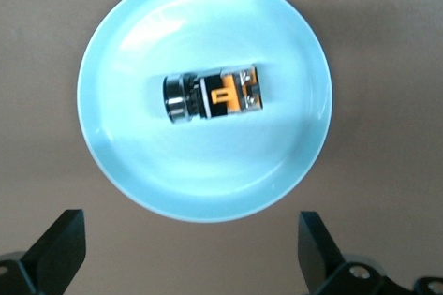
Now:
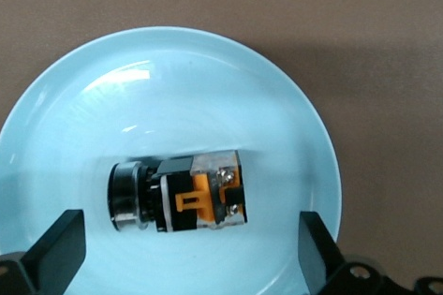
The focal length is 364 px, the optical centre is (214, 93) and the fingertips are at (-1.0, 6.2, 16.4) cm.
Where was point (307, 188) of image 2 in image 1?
[307, 89]
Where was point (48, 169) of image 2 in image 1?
[116, 87]
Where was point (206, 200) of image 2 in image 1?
[233, 94]
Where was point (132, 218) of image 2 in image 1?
[182, 112]
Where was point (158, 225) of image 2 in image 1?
[201, 114]
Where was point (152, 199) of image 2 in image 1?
[195, 95]
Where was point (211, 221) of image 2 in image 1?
[237, 109]
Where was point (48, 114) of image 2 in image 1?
[113, 46]
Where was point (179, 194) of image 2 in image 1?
[213, 90]
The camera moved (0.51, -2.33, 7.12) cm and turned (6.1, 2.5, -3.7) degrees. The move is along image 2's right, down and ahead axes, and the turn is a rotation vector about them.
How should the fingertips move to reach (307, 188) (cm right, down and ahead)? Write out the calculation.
Same point in image 1: (307, 89)
Lens distortion: small
With the camera's turn undone = (307, 89) rotated by (-6.1, -2.5, 3.7) degrees = (290, 133)
Parallax in y = 133 − 188 = -55 px
Pixels from centre = 133 − 93 = 40 px
Depth = (focal length × move down − pixels from centre × move ahead) ÷ parallax = (364 × (-2.33) − 40 × 7.12) ÷ (-55) = (-848.12 − 284.8) ÷ (-55) = -1132.92 ÷ (-55) = 20.6 cm
Right of the camera = (x − centre x) × depth ÷ focal length = (307 − 214) × 20.6 ÷ 364 = 5.3 cm
Down from the camera = (y − centre y) × depth ÷ focal length = (188 − 93) × 20.6 ÷ 364 = 5.4 cm
Offset = (right, down, depth) − fingertips = (5.3, 5.4, 20.6) − (-1.0, 6.2, 16.4) = (6.3, -0.8, 4.2) cm
Would closing now pinch that exact spot? no
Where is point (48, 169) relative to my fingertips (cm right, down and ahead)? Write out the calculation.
Same point in image 1: (116, 87)
Lens distortion: small
With the camera's turn undone = (116, 87) rotated by (-6.1, -2.5, 3.7) degrees = (98, 119)
Parallax in x = 98 − 48 = 50 px
Pixels from centre = 98 − 214 = -116 px
Depth = (focal length × move right − pixels from centre × move ahead) ÷ parallax = (364 × 0.51 − (-116) × 7.12) ÷ 50 = (185.64 − (-825.92)) ÷ 50 = 1011.56 ÷ 50 = 20.2 cm
Right of the camera = (x − centre x) × depth ÷ focal length = (48 − 214) × 20.2 ÷ 364 = -9.2 cm
Down from the camera = (y − centre y) × depth ÷ focal length = (169 − 93) × 20.2 ÷ 364 = 4.2 cm
Offset = (right, down, depth) − fingertips = (-9.2, 4.2, 20.2) − (-1.0, 6.2, 16.4) = (-8.2, -2.0, 3.8) cm
Would closing now pinch that exact spot? no
